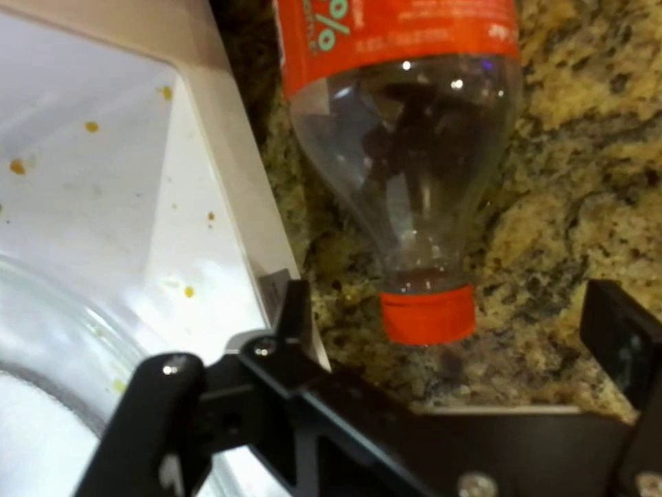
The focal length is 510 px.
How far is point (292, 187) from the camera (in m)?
0.21
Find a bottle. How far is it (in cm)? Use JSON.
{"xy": [403, 67], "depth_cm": 12.6}
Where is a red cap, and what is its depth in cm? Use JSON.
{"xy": [430, 318], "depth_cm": 15.1}
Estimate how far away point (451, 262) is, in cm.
15.4
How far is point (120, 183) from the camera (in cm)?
17.3
